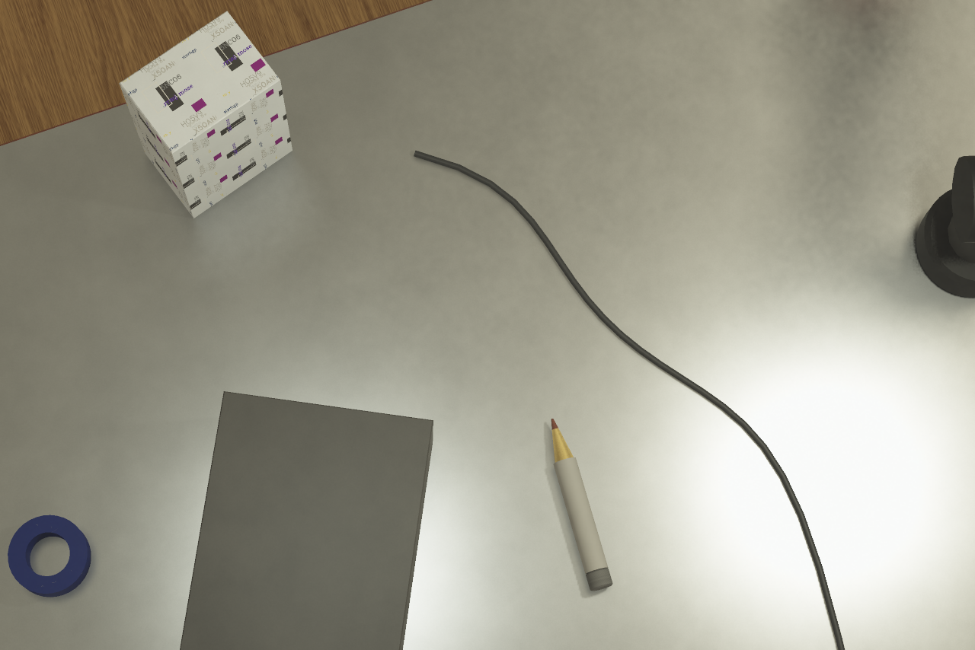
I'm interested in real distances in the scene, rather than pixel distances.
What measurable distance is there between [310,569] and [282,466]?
0.076 m

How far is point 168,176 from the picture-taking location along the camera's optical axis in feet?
5.391

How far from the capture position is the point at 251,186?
1.686 metres

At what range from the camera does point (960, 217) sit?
1.576 meters

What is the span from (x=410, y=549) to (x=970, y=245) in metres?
0.472

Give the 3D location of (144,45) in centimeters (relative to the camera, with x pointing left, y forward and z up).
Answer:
(40.4, 258.4, 33.0)

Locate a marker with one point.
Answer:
(580, 514)

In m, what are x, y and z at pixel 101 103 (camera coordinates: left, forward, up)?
(0.451, 2.564, 0.258)

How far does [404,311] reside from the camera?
1.664 m

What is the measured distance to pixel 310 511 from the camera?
1.540m

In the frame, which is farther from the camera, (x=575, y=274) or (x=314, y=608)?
(x=575, y=274)

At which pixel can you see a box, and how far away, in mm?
(209,113), 1538 mm

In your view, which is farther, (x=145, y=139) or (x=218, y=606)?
(x=145, y=139)

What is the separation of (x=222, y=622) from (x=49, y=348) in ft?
0.888

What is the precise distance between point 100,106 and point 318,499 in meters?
1.139

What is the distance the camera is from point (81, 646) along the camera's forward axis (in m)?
1.594

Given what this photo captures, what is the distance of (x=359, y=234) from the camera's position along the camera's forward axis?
66.08 inches

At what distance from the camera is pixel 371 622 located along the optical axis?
1.522 meters

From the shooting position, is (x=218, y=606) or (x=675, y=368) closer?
(x=218, y=606)
